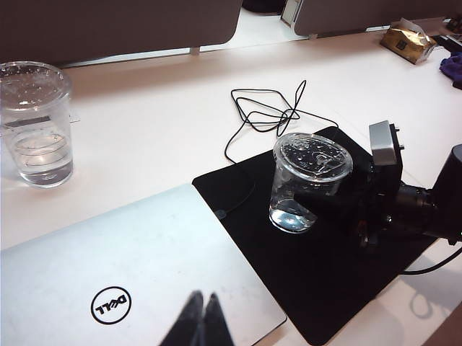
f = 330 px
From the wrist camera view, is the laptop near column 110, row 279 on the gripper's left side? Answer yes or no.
Yes.
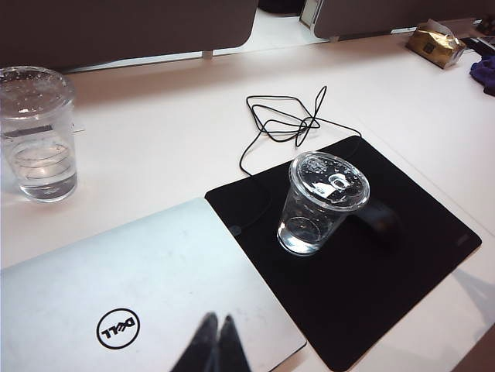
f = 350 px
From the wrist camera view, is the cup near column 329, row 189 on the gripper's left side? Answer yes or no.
No.
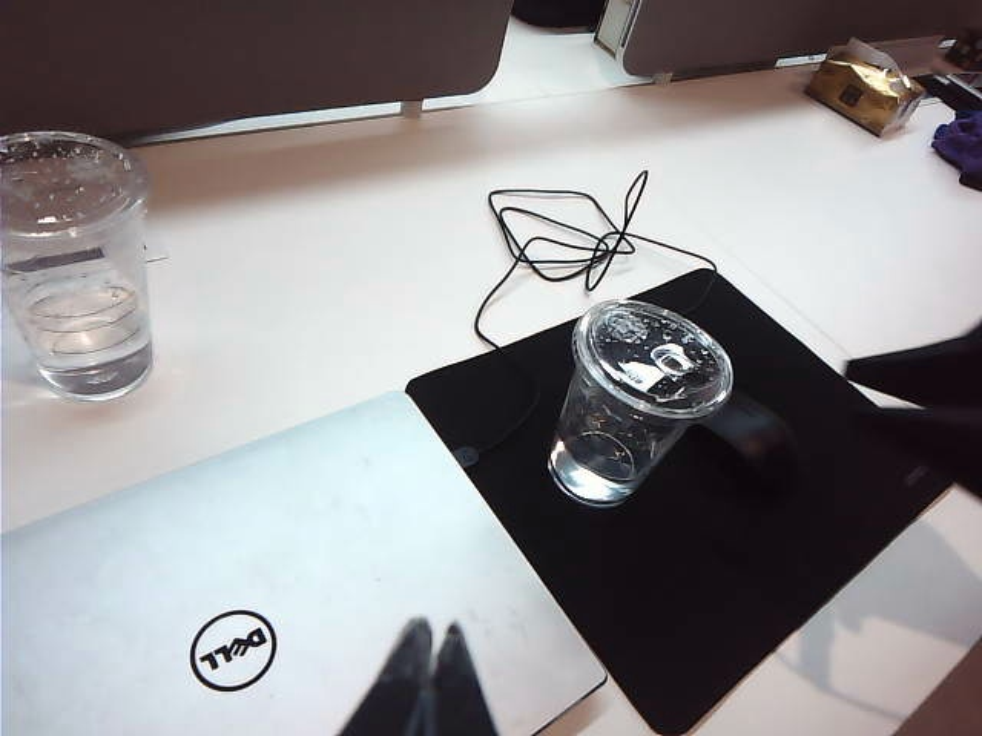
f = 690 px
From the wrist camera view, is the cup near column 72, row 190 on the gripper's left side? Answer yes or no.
Yes.
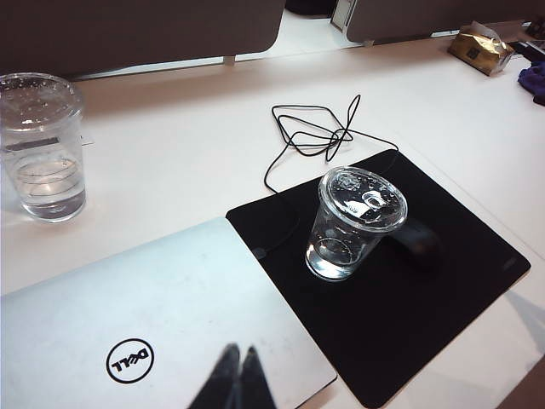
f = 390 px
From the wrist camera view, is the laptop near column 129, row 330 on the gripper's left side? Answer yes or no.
Yes.
